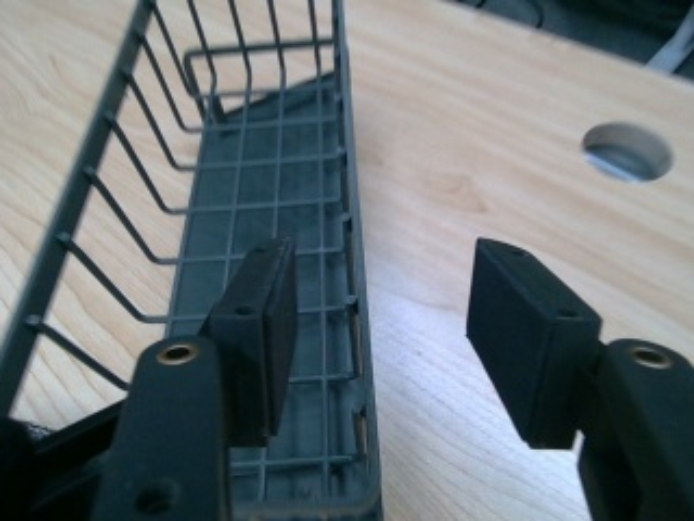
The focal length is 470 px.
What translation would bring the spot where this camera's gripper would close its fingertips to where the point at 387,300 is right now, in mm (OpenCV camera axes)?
(11, 13, 120)

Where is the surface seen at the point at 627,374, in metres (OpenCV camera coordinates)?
(0.039, 0.016, 0.065)

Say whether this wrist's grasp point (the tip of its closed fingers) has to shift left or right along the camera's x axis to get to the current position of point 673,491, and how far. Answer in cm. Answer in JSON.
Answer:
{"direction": "right", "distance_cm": 2.6}

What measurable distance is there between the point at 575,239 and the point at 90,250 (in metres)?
0.262

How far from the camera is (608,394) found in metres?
0.067

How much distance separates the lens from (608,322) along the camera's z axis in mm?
220

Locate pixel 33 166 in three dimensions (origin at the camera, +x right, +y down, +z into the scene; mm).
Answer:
(-202, -61, 301)

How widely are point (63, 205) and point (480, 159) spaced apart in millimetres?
221

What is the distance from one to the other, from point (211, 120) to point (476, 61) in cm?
19.2

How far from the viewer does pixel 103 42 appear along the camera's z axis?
0.377 meters

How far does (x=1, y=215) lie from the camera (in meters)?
0.278

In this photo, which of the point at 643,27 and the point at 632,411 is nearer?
the point at 632,411

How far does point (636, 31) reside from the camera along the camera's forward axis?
1.473 metres

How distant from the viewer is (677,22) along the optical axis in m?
1.476

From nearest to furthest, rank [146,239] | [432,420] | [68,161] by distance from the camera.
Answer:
1. [432,420]
2. [146,239]
3. [68,161]

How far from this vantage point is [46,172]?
297 millimetres

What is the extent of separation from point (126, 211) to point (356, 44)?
0.208 metres

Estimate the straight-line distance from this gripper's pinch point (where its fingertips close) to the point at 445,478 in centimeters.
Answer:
11.3

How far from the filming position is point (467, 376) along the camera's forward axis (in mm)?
209

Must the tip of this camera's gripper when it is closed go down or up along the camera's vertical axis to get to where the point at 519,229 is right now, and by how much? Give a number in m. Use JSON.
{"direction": "up", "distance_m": 0.023}

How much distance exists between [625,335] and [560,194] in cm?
8.6

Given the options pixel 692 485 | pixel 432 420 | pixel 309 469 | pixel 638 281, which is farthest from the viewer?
pixel 638 281

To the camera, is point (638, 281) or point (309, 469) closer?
point (309, 469)

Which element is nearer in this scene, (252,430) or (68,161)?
(252,430)

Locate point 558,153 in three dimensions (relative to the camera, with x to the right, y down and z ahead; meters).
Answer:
(0.127, -0.064, 0.282)

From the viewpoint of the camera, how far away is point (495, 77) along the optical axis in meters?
0.325

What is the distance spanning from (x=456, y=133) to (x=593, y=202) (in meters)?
0.090
